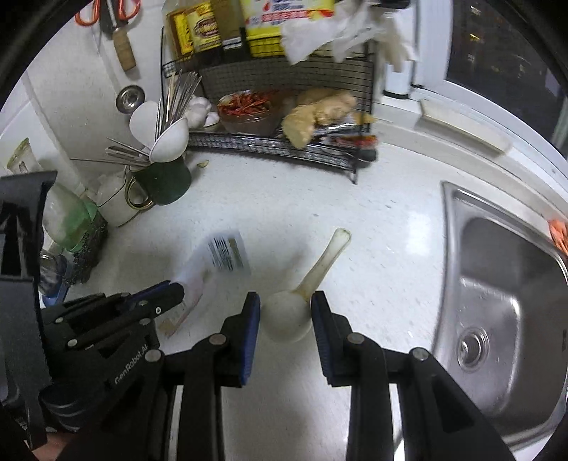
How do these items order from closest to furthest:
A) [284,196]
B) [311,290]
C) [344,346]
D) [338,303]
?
1. [344,346]
2. [311,290]
3. [338,303]
4. [284,196]

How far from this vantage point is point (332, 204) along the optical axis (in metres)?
0.25

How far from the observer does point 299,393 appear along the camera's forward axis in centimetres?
15.3

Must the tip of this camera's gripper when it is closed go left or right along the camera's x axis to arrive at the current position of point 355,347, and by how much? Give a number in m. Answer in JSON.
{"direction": "right", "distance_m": 0.025}

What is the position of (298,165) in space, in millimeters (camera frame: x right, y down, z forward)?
(17, -113, 300)

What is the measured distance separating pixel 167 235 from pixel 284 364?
0.22 metres

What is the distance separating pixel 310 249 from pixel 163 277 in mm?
177

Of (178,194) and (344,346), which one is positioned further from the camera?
(178,194)

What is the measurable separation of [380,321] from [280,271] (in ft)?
0.35

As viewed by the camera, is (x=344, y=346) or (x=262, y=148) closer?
(x=344, y=346)

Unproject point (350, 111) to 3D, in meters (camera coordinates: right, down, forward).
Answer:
(0.098, -0.204, 0.277)

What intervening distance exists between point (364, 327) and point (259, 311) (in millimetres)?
110

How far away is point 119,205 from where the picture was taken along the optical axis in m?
0.28

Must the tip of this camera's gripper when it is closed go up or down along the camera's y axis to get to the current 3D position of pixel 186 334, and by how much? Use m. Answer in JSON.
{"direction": "down", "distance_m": 0.057}

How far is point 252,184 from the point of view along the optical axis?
11.46 inches

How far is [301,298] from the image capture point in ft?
0.39

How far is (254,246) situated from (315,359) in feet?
0.44

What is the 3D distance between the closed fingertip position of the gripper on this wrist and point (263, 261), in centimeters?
10.0

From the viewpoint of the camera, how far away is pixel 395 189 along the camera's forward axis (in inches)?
10.00

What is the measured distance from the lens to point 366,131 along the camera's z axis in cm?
27.8

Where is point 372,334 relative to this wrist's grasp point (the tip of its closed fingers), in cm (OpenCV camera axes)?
(7.5, 4.4, 4.0)

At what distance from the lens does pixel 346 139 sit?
0.27m

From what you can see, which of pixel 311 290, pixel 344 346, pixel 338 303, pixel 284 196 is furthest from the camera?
pixel 284 196

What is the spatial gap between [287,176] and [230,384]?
0.888 feet

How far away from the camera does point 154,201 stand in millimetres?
294

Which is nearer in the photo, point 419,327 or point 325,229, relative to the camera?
point 419,327

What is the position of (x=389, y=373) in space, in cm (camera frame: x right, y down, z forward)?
(3.8, 4.8, 6.3)
